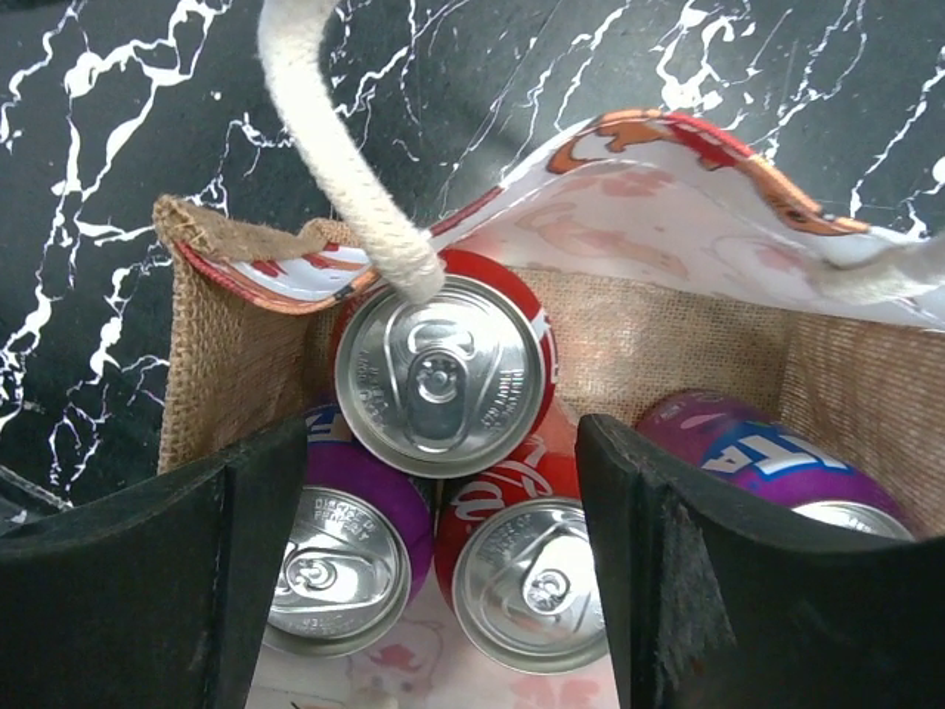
fingertips to the purple beverage can at (710, 429), forward component along the gripper's pointing direction only? Reply in plain English.
=> Looks like 3.0 centimetres.
How far are the fingers' ends from the bag at (681, 266)? Reply in plain English.
=> It measures 11.3 centimetres.
How far must the end effector move forward until its tips are level with the red Coca-Cola can at (445, 380)? Reply in plain English.
=> I'd say 0.8 centimetres.
how much do we shift the wrist sideways to center the fingers on the red Coca-Cola can at (445, 380)
Reply in plain English.
=> Best guess: 0.1 centimetres to the right.
How far to the side of the end effector does the purple beverage can at (710, 429) lie? Reply in plain English.
=> Roughly 9.5 centimetres to the right for the purple beverage can at (710, 429).
